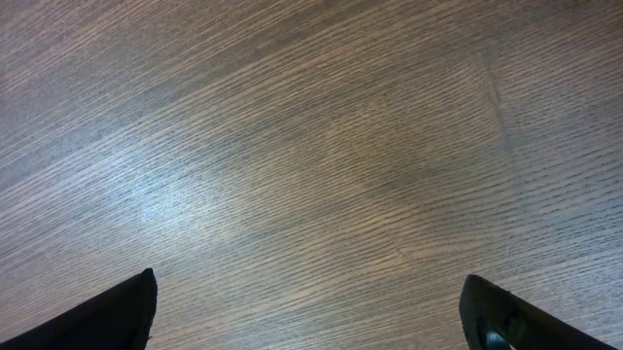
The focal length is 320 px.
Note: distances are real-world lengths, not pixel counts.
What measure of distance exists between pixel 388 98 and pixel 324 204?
72 mm

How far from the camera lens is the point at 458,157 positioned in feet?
0.58

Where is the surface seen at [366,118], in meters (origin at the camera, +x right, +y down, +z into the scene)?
(0.033, -0.032, 0.180)

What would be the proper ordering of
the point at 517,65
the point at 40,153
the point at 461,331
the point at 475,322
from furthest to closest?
the point at 40,153 > the point at 461,331 > the point at 517,65 > the point at 475,322

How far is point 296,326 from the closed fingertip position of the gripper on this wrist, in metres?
0.13

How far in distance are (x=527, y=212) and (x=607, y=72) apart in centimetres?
8.1

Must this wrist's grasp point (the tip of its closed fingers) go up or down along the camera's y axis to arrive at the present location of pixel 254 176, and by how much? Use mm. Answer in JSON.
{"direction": "up", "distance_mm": 33}

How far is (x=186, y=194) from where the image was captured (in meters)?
0.20

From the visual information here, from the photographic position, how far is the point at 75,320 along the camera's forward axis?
0.211ft

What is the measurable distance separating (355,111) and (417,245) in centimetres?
8.7

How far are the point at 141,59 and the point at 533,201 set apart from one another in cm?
24.5

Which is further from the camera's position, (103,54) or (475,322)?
(103,54)

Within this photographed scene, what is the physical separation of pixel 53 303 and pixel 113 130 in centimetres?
14.0

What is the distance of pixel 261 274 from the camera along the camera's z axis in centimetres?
20.3

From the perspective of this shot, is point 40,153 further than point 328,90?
Yes

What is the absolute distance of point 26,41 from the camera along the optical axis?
0.20 metres

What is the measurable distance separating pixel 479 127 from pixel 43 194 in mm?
284

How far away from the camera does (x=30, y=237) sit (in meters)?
0.22

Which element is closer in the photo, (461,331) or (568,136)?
(568,136)

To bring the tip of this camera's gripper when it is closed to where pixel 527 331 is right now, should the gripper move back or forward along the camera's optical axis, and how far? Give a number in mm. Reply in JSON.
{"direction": "back", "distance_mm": 27}

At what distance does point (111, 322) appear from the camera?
74mm

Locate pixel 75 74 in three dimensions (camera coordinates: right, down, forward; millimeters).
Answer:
(-149, -64, 200)

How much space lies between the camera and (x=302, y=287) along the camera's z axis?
20.1 centimetres

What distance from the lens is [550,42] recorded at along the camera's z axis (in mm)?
162

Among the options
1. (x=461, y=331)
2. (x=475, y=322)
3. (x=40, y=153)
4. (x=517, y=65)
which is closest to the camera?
(x=475, y=322)

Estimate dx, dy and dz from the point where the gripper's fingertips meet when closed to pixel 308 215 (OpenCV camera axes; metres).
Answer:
(0.000, -0.010, 0.098)

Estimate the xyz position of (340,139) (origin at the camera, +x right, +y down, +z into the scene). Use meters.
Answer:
(0.018, -0.020, 0.184)
